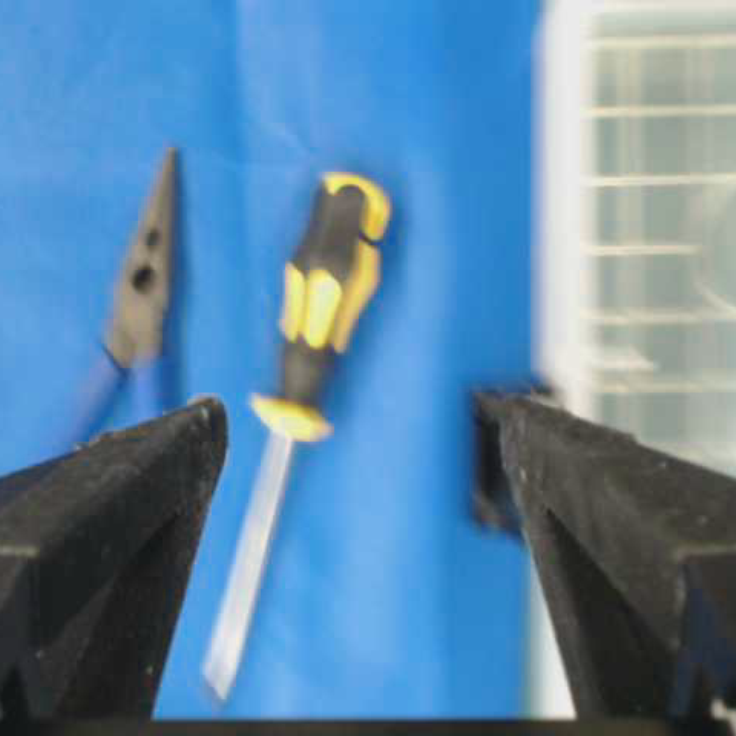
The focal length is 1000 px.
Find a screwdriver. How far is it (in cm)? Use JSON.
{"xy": [333, 269], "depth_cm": 31.3}
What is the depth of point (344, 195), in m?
0.32
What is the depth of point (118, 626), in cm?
12.2
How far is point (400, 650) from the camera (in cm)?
34.0
